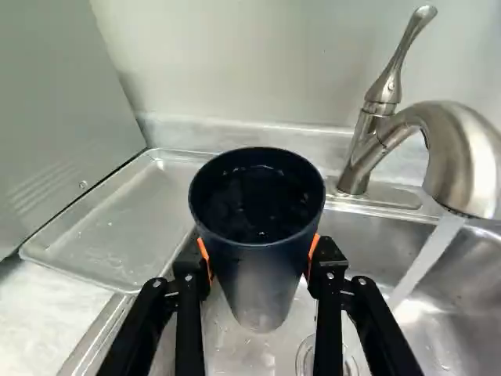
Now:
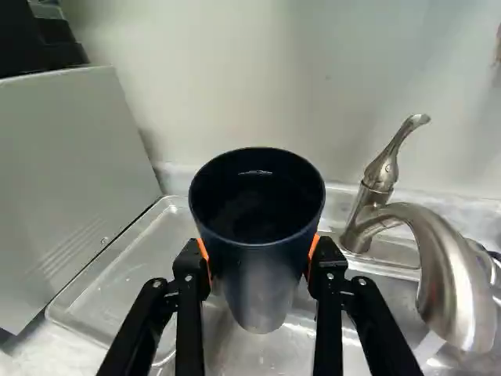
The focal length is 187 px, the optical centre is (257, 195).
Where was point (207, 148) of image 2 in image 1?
[193, 91]
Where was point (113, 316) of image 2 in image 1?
[94, 256]
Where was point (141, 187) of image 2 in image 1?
[122, 134]
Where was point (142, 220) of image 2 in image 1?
[126, 171]
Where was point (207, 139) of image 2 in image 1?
[193, 79]
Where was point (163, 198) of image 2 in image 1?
[149, 151]
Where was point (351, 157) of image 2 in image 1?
[349, 94]
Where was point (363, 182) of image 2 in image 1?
[363, 109]
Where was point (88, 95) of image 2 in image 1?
[55, 14]
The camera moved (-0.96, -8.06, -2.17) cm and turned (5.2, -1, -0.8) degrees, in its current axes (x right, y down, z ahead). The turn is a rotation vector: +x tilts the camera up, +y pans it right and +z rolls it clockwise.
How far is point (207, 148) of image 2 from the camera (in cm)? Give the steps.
Same point in image 1: (193, 91)
Lens distortion: small
Without the rotation = (193, 91) rotated by (-5.2, 1, 0.8) degrees = (201, 112)
Parallax in y = 112 - 148 = -36 px
Pixels from centre = 112 - 195 = -83 px
Depth = (focal length * move down - pixels from centre * move ahead) / parallax = (187 * (-8.06) - (-83) * (-2.17)) / (-36) = (-1507.22 - 180.11) / (-36) = -1687.33 / (-36) = 46.9 cm
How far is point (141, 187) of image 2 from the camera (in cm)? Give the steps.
Same point in image 1: (122, 134)
Lens distortion: small
Without the rotation = (122, 134) rotated by (-5.2, 1, 0.8) degrees = (131, 151)
Parallax in y = 151 - 187 = -36 px
Pixels from centre = 151 - 195 = -44 px
Depth = (focal length * move down - pixels from centre * move ahead) / parallax = (187 * (-8.06) - (-44) * (-2.17)) / (-36) = (-1507.22 - 95.48) / (-36) = -1602.7 / (-36) = 44.5 cm
